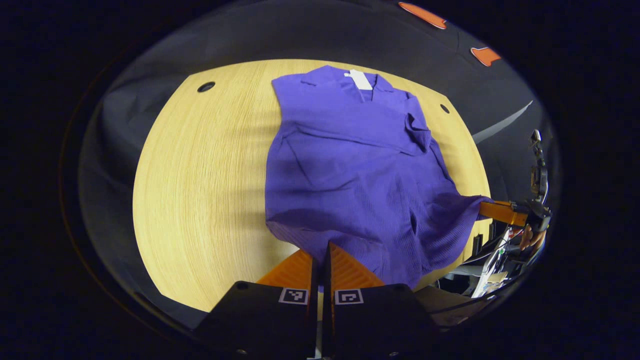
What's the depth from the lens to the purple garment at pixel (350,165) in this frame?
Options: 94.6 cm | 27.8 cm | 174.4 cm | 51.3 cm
27.8 cm
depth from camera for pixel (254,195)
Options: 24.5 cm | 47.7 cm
24.5 cm
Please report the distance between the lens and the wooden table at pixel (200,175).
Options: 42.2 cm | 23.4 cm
23.4 cm
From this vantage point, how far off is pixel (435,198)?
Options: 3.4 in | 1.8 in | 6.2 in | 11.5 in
11.5 in
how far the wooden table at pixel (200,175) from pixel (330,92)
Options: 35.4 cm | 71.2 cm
35.4 cm
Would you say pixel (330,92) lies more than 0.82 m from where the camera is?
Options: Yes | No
No
